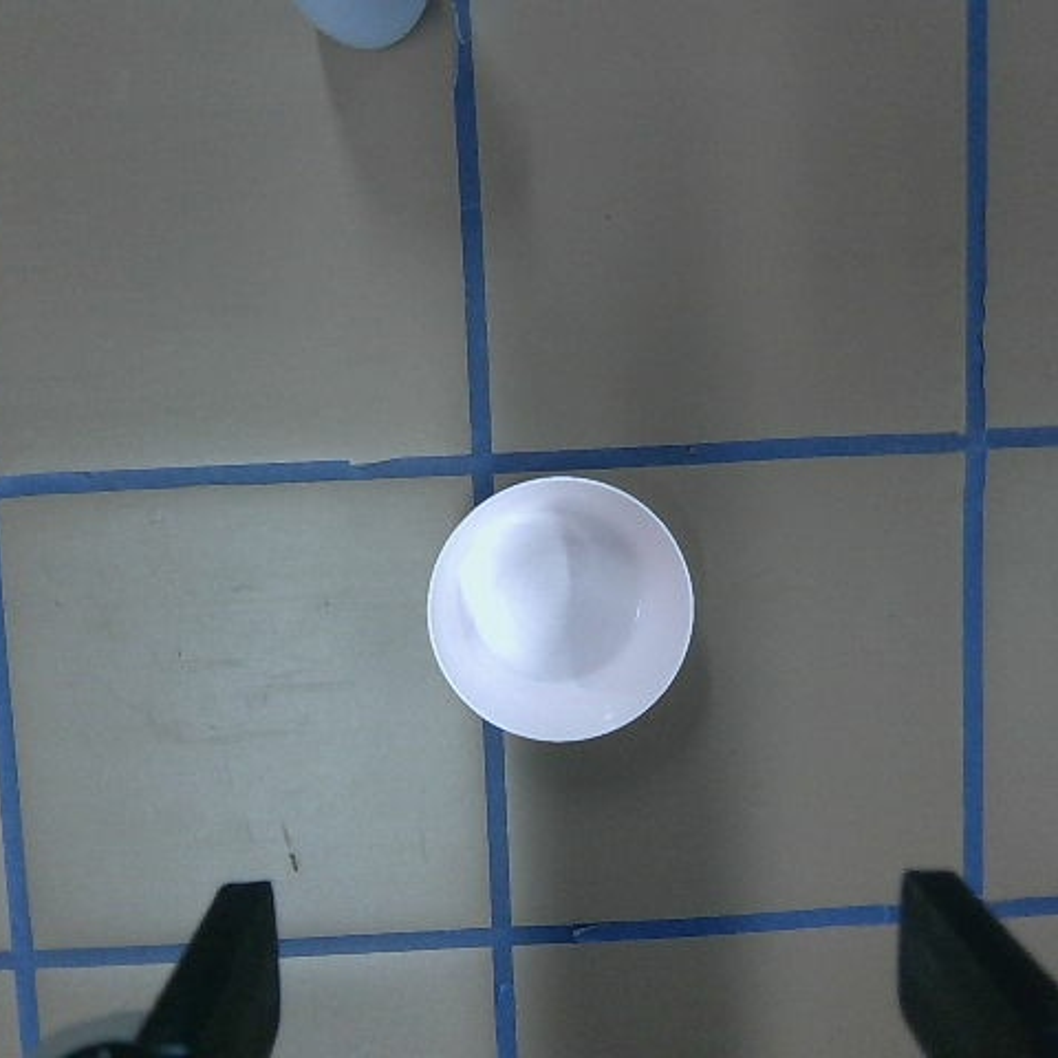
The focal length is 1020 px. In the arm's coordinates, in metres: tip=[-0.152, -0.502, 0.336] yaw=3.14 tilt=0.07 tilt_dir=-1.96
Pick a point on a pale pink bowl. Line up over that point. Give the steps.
Pale pink bowl: at (560, 609)
Going straight down, the gripper lands at: (515, 618)
Error right in the picture ≈ 0.022 m
Error up in the picture ≈ 0.004 m
Picture right, in the arm's axes = (cos(yaw), sin(yaw)) = (cos(3.14), sin(3.14)) = (-1.000, 0.002)
Picture up, in the arm's axes = (-sin(yaw), cos(yaw)) = (-0.002, -1.000)
Move = error right · picture right + error up · picture up = 0.022 · (-1.000, 0.002) + 0.004 · (-0.002, -1.000) = (-0.022, -0.004) m
Target = tip + move = (-0.152, -0.502) + (-0.022, -0.004) = (-0.174, -0.506) m
Length of the move = √((-0.022)² + (-0.004)²) = 0.022 m
Already lined up (within 0.02 m)? 0.022 ≥ 0.02, so no
